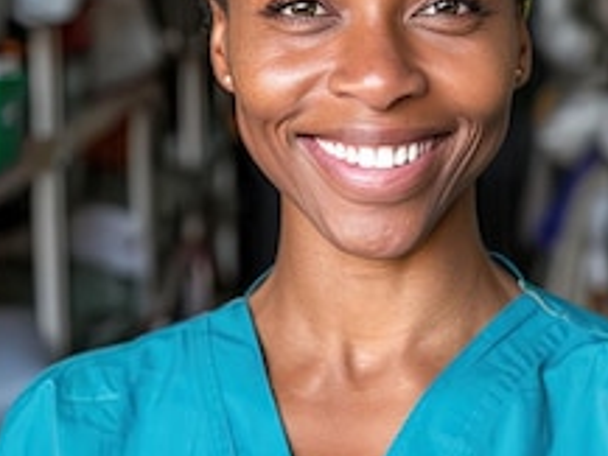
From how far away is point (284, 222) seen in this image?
998 millimetres

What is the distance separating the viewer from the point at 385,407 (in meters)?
0.96

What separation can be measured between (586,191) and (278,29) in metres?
2.87

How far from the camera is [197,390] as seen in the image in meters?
0.97

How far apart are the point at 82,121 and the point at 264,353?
1.94 m

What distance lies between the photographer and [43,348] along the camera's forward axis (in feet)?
8.55

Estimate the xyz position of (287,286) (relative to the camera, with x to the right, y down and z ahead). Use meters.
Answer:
(-0.01, 0.04, 1.01)

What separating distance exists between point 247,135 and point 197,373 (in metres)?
0.16

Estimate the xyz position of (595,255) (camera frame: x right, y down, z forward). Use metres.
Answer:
(0.67, 0.06, 3.47)

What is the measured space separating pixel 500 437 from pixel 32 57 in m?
1.80

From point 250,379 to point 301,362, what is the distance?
0.13 ft

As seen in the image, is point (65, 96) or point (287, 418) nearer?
point (287, 418)

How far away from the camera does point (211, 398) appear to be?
964mm

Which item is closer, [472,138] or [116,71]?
[472,138]

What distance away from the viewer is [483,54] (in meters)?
0.89

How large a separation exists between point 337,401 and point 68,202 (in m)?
2.39

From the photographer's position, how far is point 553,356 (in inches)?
37.8

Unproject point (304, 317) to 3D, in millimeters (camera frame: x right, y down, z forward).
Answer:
(0, 58, 999)

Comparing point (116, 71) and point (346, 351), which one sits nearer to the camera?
point (346, 351)

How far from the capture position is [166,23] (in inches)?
159

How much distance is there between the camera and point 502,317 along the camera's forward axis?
976 millimetres
